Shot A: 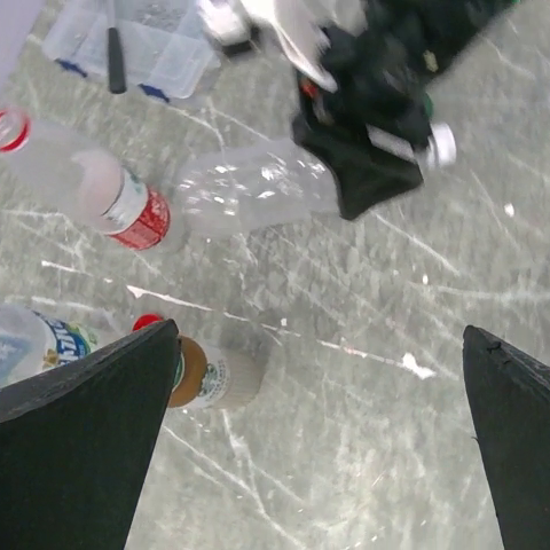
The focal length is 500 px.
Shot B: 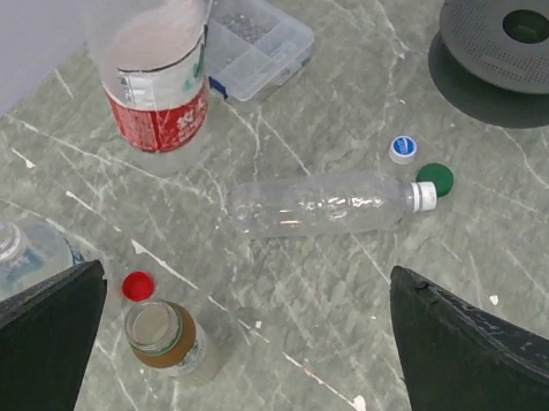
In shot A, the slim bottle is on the left.
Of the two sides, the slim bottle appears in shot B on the right.
